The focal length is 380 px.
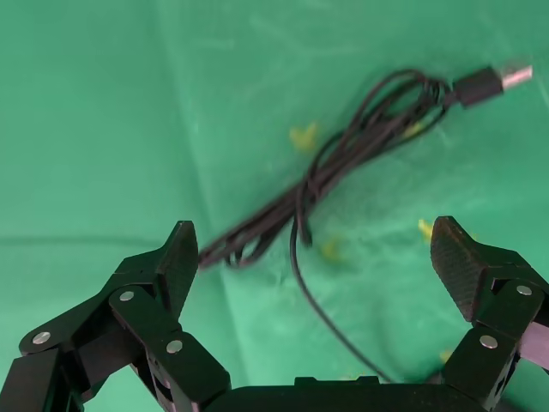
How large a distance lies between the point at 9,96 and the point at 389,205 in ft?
0.743

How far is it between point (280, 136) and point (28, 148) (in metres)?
0.145

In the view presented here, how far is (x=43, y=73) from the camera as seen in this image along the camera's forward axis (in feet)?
0.694

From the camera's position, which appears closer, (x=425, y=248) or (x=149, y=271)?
(x=149, y=271)

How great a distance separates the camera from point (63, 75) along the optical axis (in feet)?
0.695

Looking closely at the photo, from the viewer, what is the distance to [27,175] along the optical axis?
0.222 metres

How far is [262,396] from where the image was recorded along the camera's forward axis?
6.8 cm

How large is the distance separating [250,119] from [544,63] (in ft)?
0.574

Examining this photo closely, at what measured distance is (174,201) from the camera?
0.227 meters

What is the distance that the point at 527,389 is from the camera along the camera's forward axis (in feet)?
0.830

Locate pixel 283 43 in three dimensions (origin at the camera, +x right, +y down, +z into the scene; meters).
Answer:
(0.005, -0.091, 0.209)

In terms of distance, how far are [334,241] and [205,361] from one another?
0.162m

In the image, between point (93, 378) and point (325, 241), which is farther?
point (325, 241)

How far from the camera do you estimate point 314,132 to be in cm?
21.9

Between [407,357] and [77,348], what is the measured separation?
0.713ft

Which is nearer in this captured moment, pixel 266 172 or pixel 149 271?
pixel 149 271

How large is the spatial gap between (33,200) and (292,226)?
0.506ft

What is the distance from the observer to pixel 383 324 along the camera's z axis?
9.47 inches

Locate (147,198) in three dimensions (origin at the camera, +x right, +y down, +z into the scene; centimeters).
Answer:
(-7.6, -0.4, 22.6)

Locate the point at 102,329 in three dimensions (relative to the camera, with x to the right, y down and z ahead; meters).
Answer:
(-0.044, 0.032, 0.098)

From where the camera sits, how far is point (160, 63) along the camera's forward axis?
0.211 m
